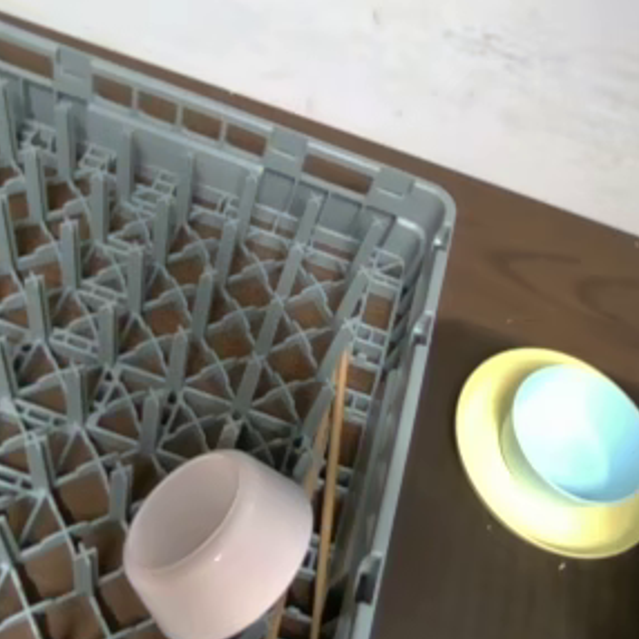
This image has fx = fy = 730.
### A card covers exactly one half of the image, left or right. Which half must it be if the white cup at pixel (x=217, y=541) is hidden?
Left

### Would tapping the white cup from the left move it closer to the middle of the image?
Yes

